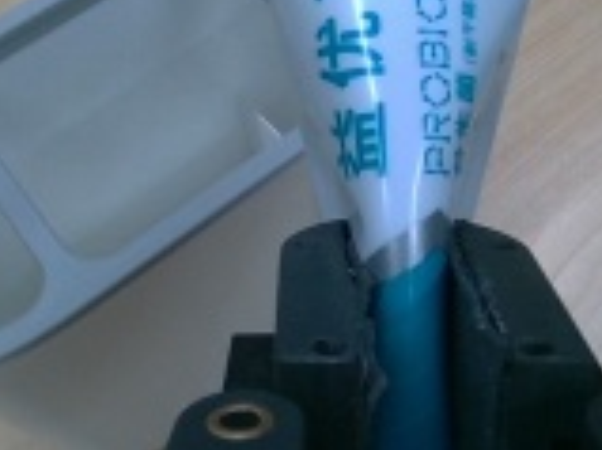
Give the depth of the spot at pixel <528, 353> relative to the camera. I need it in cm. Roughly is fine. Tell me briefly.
Roughly 8 cm.
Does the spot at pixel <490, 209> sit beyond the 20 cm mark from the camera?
Yes.
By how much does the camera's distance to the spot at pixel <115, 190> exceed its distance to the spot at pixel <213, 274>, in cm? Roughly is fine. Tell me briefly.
It's 7 cm deeper.
